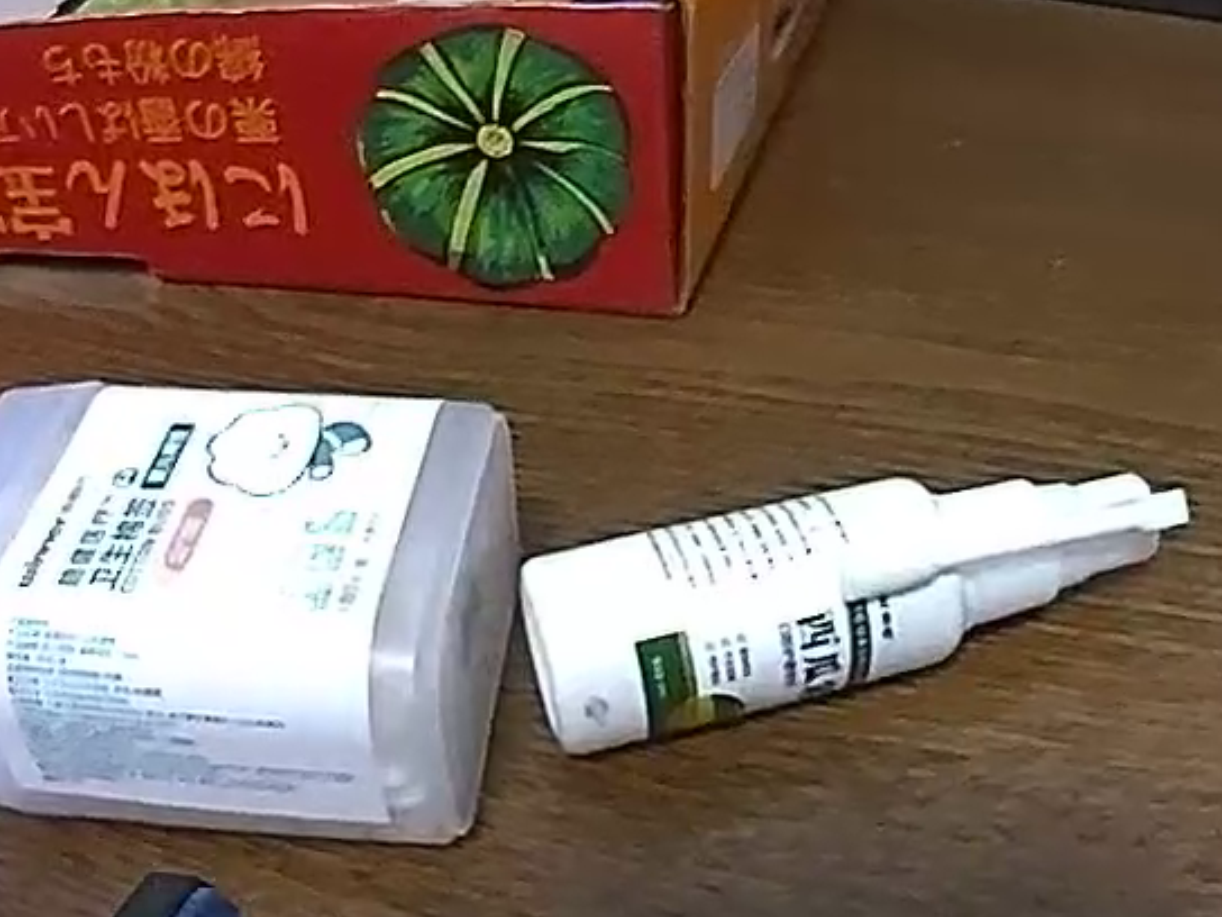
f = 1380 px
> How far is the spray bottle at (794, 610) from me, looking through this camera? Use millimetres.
183mm
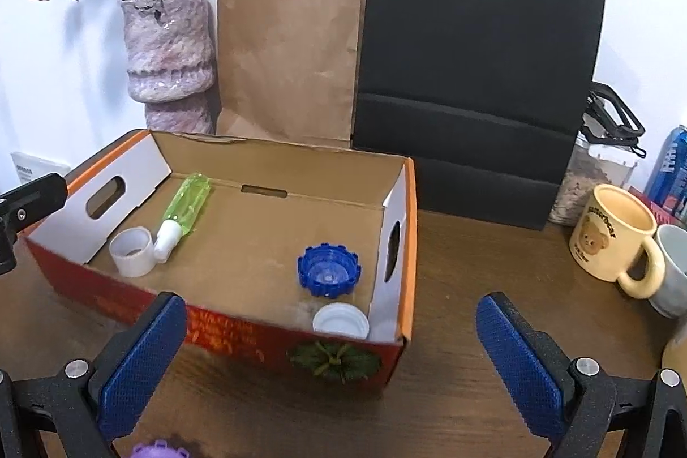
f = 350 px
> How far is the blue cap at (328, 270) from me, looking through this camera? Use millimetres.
286mm
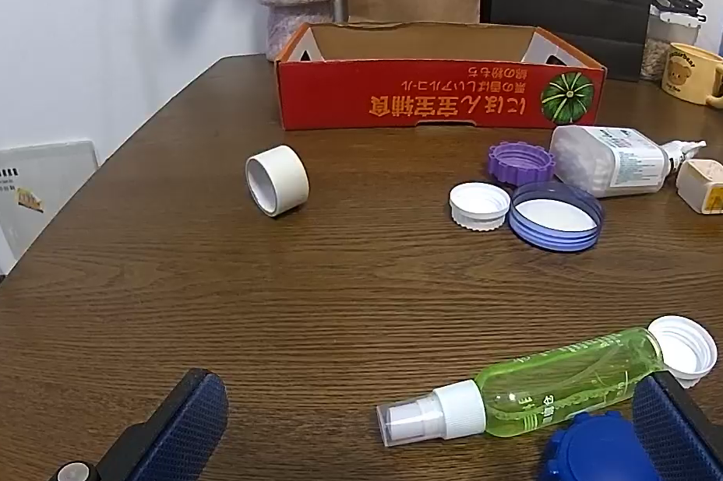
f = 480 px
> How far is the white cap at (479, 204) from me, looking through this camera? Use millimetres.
318mm
